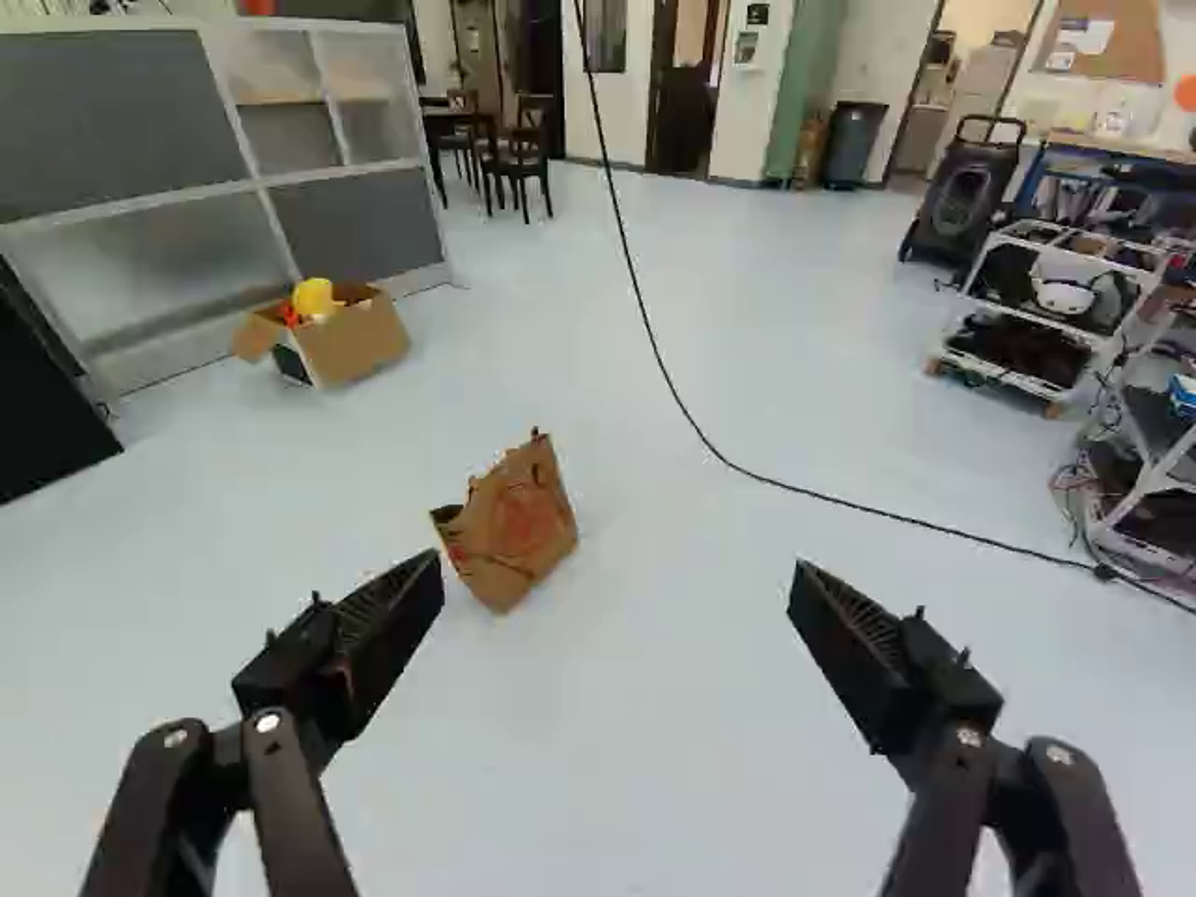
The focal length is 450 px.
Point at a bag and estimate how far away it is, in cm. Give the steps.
Pixel: (511, 526)
Edge pixels: (456, 571), (563, 487)
Span in the image = √((563 - 456)² + (571 - 487)²) = 136 px
Real span ≈ 35.2 cm
Depth = focal length · real span / span in the image = 450 · 35.2 / 136 = 116.5 cm
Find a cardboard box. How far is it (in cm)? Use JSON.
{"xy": [335, 341], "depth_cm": 193.5}
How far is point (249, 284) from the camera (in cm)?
221.8
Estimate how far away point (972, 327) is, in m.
1.99
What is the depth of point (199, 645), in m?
1.08
